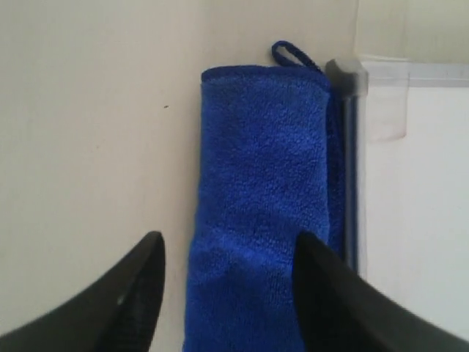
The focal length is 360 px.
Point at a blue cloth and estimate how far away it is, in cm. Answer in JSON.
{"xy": [256, 161], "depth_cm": 16.5}
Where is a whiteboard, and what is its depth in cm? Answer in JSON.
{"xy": [418, 184], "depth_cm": 21.4}
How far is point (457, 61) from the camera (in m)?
0.221
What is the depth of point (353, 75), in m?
0.187
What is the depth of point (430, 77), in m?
0.216
